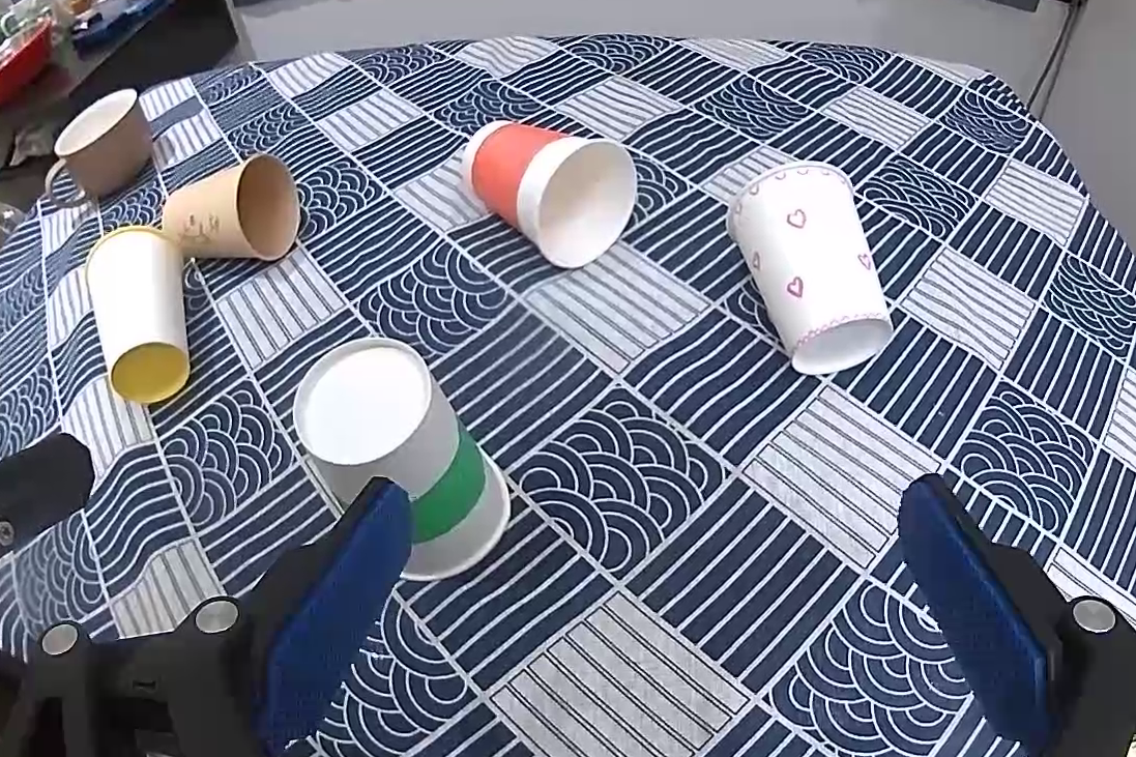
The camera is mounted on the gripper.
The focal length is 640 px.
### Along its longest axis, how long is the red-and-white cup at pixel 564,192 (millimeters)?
106 millimeters

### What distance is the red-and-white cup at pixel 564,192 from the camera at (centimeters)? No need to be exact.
34 centimeters

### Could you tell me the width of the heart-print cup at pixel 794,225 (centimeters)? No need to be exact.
6 centimeters

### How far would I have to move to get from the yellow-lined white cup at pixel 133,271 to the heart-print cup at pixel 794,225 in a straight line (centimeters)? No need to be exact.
37 centimeters

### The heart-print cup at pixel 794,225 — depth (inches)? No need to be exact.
12 inches

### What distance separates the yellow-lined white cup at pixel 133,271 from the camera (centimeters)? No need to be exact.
28 centimeters

